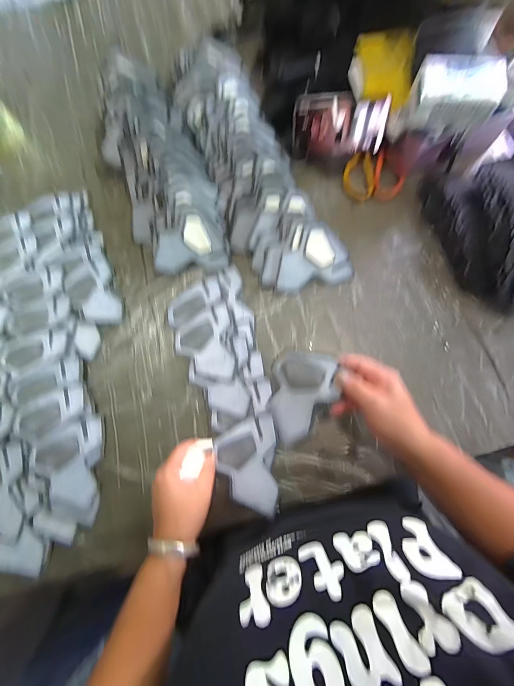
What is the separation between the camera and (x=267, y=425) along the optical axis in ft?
1.333

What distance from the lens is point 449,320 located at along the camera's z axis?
1.423 feet

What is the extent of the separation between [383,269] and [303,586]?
1.418 feet

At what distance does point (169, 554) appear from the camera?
0.974 ft

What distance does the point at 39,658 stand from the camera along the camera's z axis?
0.630 metres

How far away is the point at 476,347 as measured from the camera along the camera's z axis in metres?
0.420

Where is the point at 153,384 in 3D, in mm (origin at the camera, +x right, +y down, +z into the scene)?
(-165, 66, 442)

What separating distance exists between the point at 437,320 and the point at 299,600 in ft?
1.336

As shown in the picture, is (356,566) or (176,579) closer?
(356,566)

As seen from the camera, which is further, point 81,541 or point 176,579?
point 81,541

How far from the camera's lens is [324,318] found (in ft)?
1.474

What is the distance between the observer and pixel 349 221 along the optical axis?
0.487m

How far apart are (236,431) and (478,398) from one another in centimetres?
35.5

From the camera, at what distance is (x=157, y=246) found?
0.468m

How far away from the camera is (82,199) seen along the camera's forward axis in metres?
0.533

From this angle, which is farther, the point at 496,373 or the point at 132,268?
the point at 132,268

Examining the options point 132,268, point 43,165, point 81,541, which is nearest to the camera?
point 81,541

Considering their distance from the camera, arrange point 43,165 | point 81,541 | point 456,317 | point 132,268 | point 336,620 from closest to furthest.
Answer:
point 336,620 < point 81,541 < point 456,317 < point 132,268 < point 43,165

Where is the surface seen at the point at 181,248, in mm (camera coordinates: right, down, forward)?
(-126, -157, 459)

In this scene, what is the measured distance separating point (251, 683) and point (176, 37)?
100.2 centimetres

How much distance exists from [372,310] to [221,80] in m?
0.462

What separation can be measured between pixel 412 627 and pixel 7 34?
3.987ft

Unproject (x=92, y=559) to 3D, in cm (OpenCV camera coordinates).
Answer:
(-22.4, 29.5, 37.7)
